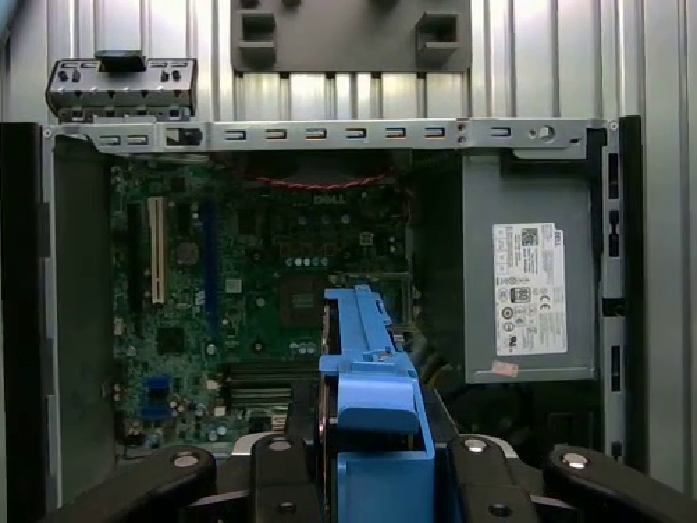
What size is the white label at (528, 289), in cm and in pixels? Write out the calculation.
Real size ≈ 7.7 cm
Opposite edges: (527, 224), (531, 355)
Size in the image = √((531 - 527)² + (355 - 224)²) = 131 px
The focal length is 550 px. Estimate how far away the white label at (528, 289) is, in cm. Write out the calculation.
Distance from the camera = focal length × real size / size in the image = 550 × 7.7 / 131 = 32.3 cm
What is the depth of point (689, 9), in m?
0.49
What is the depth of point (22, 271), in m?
0.30
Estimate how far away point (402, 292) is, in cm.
44.6
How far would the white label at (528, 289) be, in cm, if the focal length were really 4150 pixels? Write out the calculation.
Distance from the camera = focal length × real size / size in the image = 4150 × 7.7 / 131 = 243.9 cm
